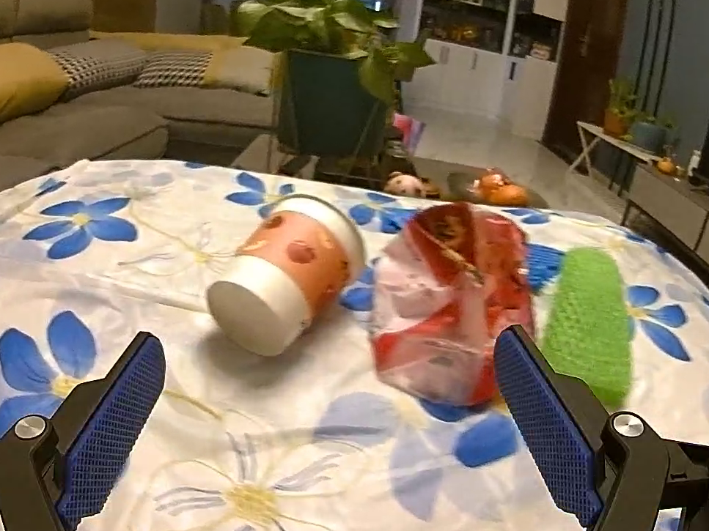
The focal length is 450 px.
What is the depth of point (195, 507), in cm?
15.3
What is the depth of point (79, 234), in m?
0.29
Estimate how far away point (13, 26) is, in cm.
142.5
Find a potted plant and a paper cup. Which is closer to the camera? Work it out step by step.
Potted plant: pixel (618, 115), depth ≈ 234.6 cm
Paper cup: pixel (296, 264), depth ≈ 23.7 cm
Depths: 23.7 < 234.6
Closer: paper cup
